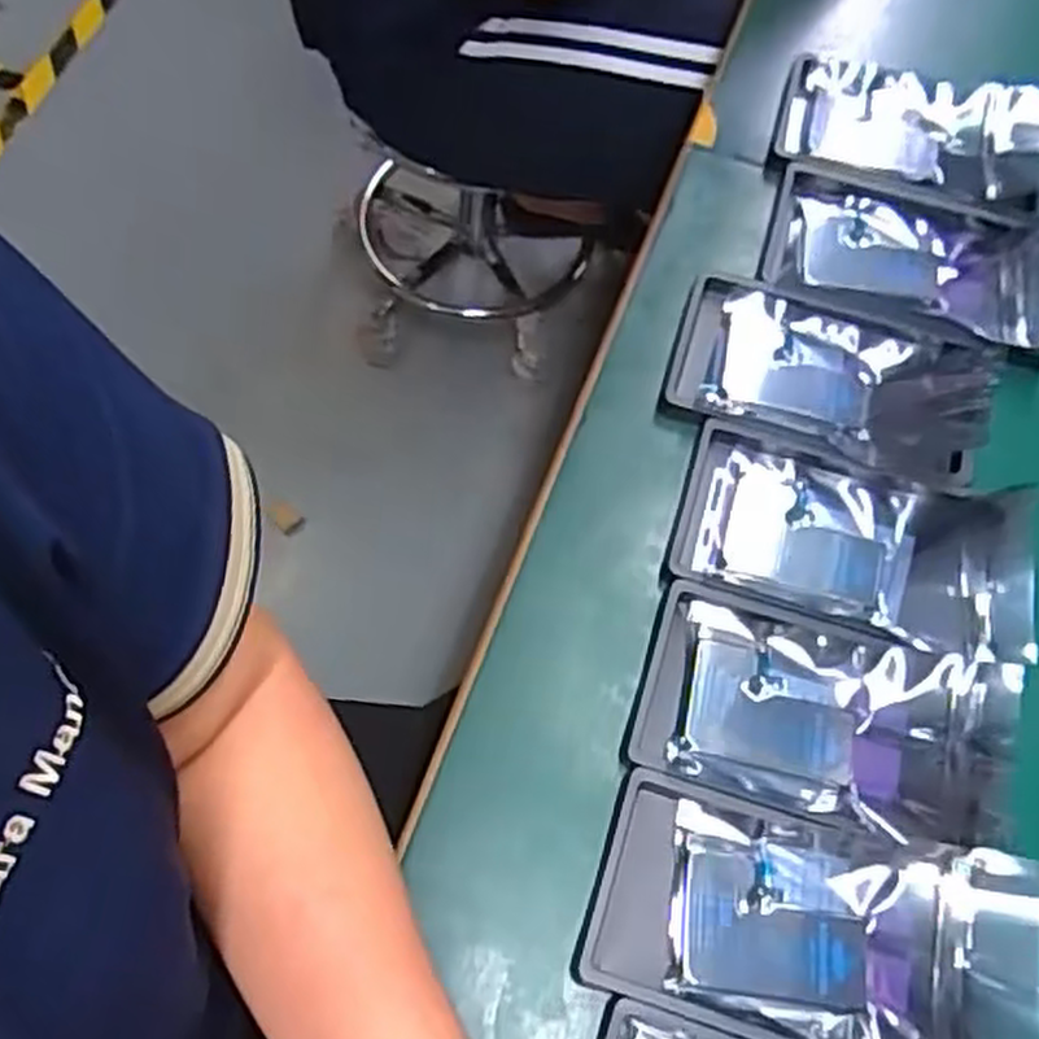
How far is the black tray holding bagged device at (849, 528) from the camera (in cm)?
48.7
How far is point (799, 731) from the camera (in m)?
0.435
